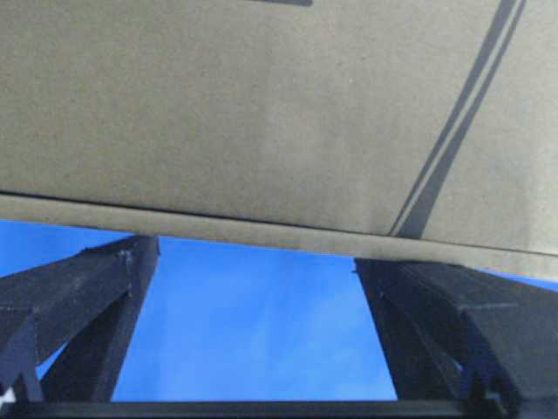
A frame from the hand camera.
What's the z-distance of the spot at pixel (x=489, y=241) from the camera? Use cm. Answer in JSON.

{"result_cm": 12.3}

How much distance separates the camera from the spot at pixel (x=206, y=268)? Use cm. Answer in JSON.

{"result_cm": 35.4}

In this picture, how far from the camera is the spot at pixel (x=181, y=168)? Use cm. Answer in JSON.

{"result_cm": 11.6}

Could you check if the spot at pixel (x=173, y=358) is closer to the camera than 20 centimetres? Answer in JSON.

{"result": false}

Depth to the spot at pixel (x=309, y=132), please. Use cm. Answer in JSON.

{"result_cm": 11.6}

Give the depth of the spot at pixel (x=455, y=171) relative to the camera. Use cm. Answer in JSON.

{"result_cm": 12.0}

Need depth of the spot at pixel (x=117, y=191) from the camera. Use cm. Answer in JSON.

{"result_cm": 11.6}

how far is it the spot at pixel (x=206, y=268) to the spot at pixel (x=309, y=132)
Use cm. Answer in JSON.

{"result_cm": 24.9}

